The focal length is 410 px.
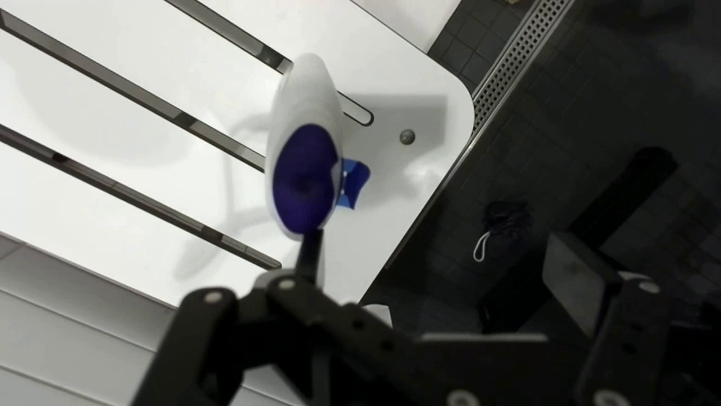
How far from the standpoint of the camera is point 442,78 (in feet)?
1.28

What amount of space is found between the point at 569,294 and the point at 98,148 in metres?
0.39

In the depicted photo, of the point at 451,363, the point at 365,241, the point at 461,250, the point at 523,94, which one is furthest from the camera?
the point at 461,250

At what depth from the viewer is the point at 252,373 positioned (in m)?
0.46

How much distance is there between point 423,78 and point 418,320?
2.723ft

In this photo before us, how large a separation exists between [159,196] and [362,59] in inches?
8.99

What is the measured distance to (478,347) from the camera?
0.309 feet

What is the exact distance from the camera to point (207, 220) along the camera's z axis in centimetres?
40.2

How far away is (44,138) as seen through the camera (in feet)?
1.18

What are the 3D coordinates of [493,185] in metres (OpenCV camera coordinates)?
(0.317, -0.041, 0.988)

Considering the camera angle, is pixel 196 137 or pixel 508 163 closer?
pixel 196 137

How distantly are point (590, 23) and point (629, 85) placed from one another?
0.583 ft

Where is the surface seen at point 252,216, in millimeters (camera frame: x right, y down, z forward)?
(-107, 13, 408)

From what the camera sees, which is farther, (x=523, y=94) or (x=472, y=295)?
(x=472, y=295)

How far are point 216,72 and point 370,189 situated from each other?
178mm

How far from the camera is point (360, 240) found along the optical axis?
0.43 metres

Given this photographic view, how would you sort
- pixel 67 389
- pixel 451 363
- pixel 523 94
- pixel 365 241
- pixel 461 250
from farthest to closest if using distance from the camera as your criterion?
pixel 461 250, pixel 523 94, pixel 365 241, pixel 67 389, pixel 451 363

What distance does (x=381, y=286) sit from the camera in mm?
1045

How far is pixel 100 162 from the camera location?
1.217ft

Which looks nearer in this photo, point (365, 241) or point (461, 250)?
point (365, 241)

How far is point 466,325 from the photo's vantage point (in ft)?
3.65

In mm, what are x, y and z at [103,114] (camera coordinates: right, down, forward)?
(-224, -77, 358)

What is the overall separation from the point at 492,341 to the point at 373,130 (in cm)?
31.8
